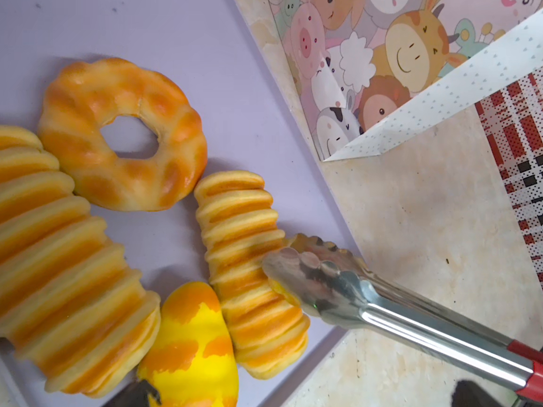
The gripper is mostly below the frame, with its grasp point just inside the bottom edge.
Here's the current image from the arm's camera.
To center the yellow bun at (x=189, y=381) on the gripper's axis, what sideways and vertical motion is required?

0.063 m to the left and 0.072 m down

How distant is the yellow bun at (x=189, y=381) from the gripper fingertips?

0.115 m

